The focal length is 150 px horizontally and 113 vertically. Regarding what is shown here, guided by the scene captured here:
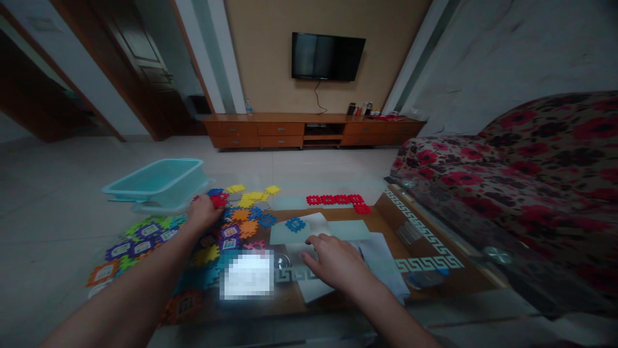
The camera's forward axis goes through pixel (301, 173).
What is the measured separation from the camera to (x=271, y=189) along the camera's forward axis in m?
0.61

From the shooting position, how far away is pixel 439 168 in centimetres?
93.2

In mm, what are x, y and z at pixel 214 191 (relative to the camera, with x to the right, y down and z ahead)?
(-350, 96, 602)

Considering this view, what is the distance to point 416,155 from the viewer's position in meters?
1.01

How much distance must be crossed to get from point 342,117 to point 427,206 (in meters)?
1.72

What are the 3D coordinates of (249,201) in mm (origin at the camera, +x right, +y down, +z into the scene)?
(-193, 136, 557)

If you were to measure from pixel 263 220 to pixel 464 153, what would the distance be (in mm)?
1374

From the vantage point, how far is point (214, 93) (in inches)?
63.46

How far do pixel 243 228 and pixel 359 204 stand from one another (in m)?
0.41

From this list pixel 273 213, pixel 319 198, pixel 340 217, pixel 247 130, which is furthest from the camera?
pixel 247 130

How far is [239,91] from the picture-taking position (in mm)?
1618

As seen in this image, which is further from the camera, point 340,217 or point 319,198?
point 340,217

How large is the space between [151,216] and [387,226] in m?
1.08

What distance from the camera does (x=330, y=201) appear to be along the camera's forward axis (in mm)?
570

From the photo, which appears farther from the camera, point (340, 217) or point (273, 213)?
point (340, 217)

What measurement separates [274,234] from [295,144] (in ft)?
4.98

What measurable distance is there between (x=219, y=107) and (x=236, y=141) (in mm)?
555

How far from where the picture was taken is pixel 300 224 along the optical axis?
475 millimetres

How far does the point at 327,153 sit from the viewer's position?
6.336 feet

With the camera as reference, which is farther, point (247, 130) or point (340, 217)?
point (247, 130)

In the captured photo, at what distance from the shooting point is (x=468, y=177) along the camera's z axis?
2.647 ft

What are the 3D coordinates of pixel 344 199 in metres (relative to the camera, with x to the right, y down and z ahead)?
(0.171, 0.134, 0.580)

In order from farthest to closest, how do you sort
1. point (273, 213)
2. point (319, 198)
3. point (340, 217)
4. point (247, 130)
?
point (247, 130) → point (340, 217) → point (319, 198) → point (273, 213)
